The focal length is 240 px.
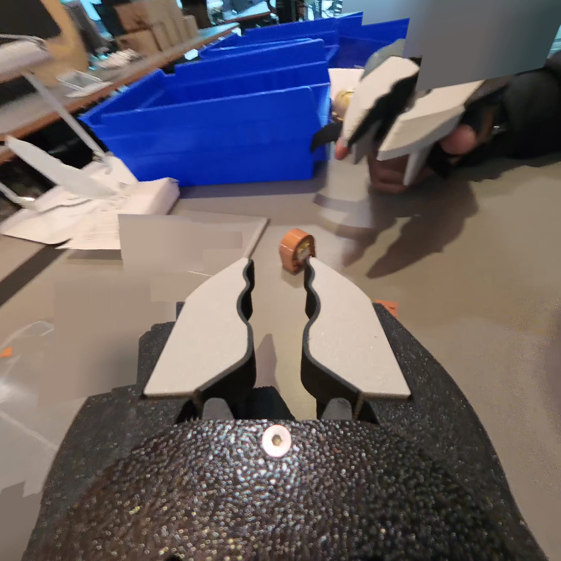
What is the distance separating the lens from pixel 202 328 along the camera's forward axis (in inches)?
3.18

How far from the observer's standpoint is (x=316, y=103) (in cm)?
39.2

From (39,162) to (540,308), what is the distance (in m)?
0.523

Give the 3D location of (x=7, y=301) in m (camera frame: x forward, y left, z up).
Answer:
(0.259, 0.300, -0.023)

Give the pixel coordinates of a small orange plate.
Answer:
(386, 304)

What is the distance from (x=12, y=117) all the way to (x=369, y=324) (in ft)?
6.915

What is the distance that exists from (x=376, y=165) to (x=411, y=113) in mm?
103

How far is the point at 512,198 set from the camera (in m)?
0.234

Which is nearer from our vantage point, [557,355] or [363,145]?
[557,355]

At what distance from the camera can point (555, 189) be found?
232 mm

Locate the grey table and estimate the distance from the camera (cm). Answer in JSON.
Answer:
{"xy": [455, 334], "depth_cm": 16.5}

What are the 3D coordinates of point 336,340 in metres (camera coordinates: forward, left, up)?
(0.076, -0.018, -0.020)

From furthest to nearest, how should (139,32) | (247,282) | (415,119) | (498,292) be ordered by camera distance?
(139,32) > (498,292) > (415,119) > (247,282)

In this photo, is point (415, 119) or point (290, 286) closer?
point (415, 119)

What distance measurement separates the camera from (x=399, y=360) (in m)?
0.070

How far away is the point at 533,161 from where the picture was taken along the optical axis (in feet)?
0.868

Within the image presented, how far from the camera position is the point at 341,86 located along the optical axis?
16.78 inches

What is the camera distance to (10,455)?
14.7cm

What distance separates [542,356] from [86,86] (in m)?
2.228
